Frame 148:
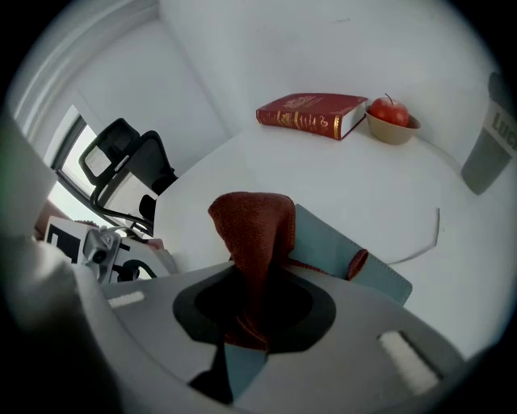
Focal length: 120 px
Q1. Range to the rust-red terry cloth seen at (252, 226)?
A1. About 9.1 cm from the camera.

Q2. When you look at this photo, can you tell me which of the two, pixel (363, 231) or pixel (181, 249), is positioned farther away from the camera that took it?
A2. Pixel (181, 249), I'd say.

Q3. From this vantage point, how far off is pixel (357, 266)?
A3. Its depth is about 10.0 cm.

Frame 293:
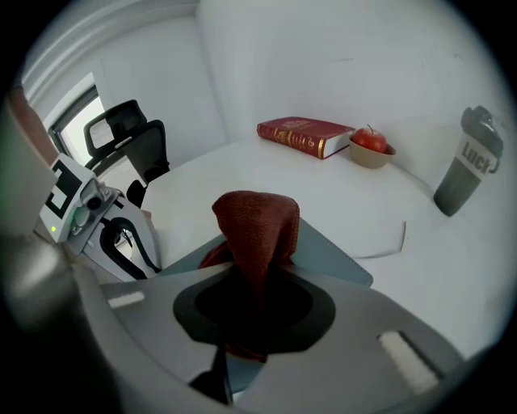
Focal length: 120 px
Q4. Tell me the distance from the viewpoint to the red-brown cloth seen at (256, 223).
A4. I'd estimate 9.8 cm.

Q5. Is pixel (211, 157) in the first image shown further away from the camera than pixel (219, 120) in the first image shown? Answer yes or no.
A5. no

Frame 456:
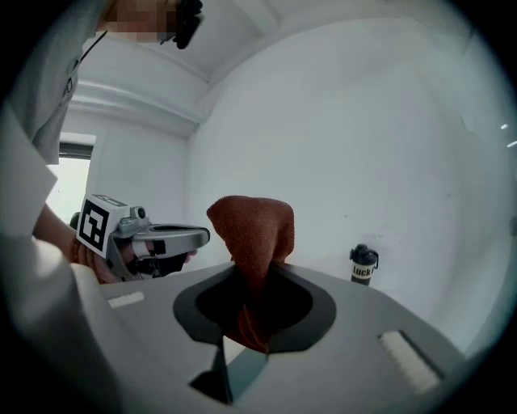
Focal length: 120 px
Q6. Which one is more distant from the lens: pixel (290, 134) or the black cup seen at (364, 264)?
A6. Pixel (290, 134) sits farther back.

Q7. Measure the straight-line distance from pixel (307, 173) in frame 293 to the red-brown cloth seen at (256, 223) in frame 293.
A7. 18.5 cm

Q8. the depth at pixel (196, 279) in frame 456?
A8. About 6.4 cm from the camera.

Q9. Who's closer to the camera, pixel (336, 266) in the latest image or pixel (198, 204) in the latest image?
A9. Pixel (336, 266) in the latest image is closest.

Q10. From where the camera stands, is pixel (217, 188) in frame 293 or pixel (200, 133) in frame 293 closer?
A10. Pretty sure it's pixel (217, 188) in frame 293.

